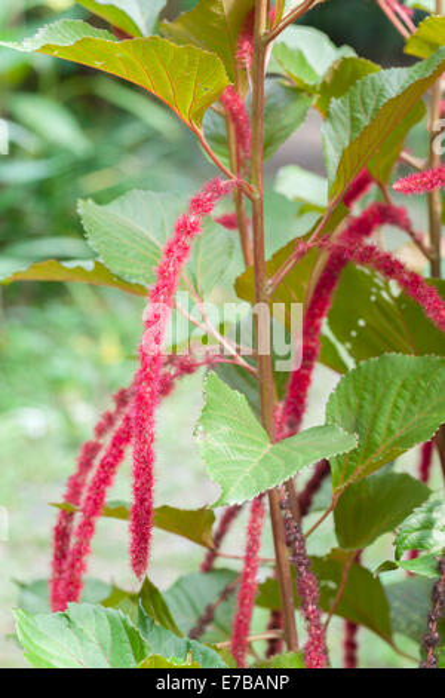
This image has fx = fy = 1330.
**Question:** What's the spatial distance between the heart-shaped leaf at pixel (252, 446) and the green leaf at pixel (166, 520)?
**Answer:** 21.9 cm

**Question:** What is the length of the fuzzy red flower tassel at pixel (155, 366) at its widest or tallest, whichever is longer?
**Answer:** 25.7 cm

